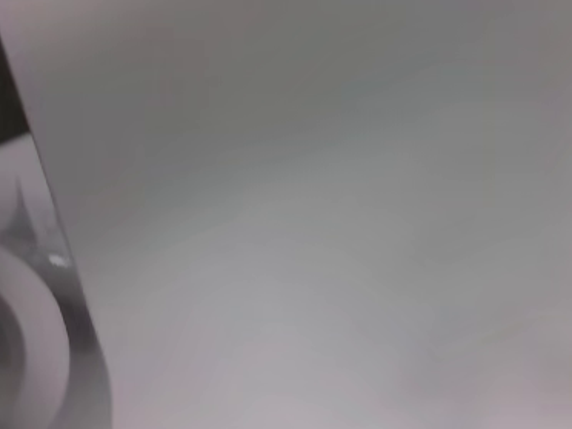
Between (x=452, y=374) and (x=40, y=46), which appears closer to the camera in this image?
(x=452, y=374)

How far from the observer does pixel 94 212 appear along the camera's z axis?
0.926 ft

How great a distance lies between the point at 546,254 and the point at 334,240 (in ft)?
0.192

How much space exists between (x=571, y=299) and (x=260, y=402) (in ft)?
0.291

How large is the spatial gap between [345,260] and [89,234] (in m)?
0.078

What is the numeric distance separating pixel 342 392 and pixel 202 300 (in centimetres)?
4.8

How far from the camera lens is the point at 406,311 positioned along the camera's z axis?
253 mm

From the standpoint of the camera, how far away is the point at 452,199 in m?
0.255

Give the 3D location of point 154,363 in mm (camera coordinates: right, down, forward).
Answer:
(-37, 42, 269)

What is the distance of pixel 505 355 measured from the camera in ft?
0.803

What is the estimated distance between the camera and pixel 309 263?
263mm

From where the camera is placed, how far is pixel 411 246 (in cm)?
25.6

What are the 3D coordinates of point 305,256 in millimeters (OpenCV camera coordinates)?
(5, 12, 263)

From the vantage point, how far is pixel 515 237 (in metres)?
0.249

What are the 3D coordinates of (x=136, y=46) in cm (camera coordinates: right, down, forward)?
(-4.6, -5.1, 28.8)

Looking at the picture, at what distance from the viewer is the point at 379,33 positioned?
10.58 inches

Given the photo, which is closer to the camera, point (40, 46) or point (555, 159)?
point (555, 159)

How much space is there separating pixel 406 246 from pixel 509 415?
0.052m

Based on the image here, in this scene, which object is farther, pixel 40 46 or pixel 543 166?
pixel 40 46

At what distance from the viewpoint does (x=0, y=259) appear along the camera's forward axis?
2.384 ft
